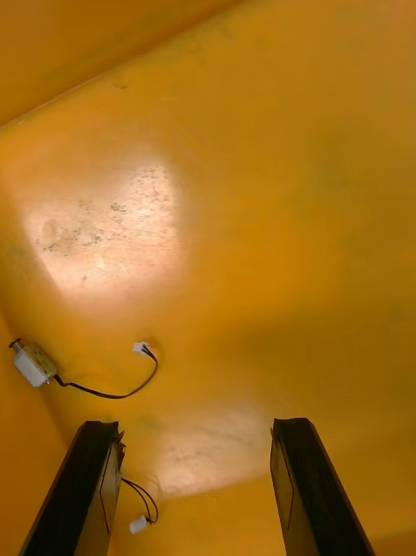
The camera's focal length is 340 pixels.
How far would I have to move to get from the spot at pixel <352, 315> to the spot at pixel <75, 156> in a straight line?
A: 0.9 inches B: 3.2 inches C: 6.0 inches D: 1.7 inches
C
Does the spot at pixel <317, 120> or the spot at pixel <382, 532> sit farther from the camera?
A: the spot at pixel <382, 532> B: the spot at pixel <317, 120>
A
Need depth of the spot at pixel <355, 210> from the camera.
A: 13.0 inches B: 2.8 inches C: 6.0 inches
C
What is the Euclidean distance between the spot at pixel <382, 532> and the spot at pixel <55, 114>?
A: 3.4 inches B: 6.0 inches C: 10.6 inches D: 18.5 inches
C
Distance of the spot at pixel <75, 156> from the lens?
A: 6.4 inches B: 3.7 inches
A
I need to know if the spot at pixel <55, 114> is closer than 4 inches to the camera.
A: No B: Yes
A
